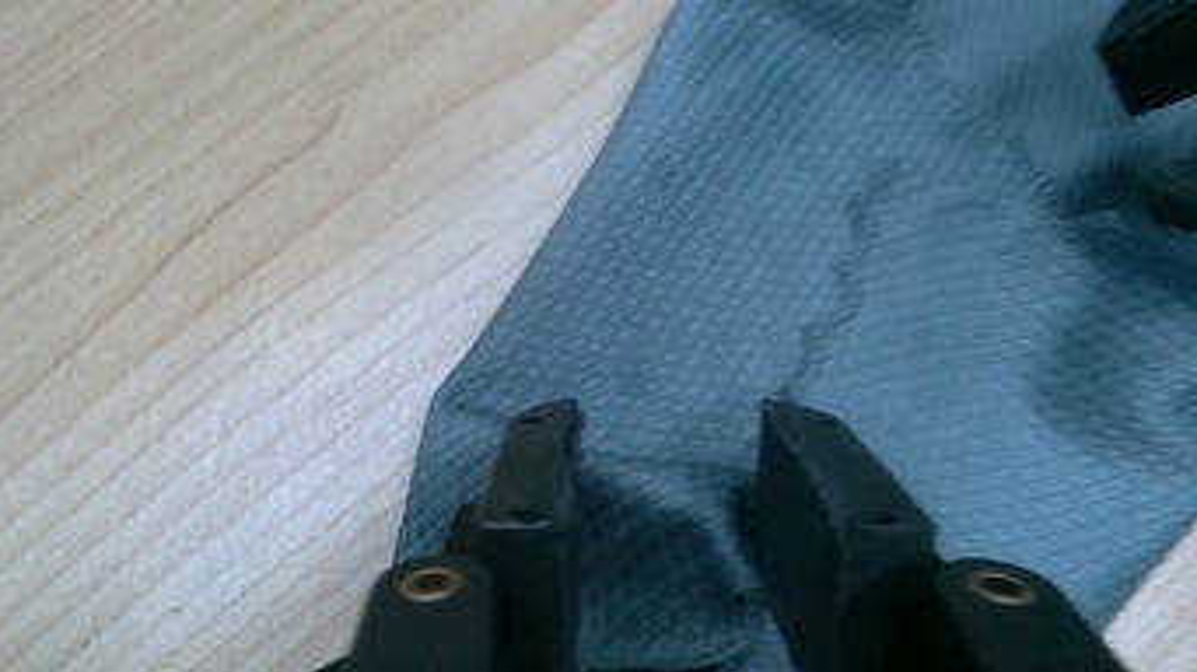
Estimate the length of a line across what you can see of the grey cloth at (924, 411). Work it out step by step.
Real size: about 11.6 cm
Endpoints: (578, 196), (1157, 556)
Size in pixels = sqrt((1157 - 578)^2 + (556 - 196)^2) = 682 px
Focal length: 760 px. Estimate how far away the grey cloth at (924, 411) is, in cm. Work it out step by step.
Distance = focal length * real size / size in pixels = 760 * 11.6 / 682 = 12.9 cm
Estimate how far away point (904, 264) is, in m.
0.128
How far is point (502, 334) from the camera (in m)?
0.127
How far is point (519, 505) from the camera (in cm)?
7.6
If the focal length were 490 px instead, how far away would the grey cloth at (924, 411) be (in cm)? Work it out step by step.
Distance = focal length * real size / size in pixels = 490 * 11.6 / 682 = 8.3 cm
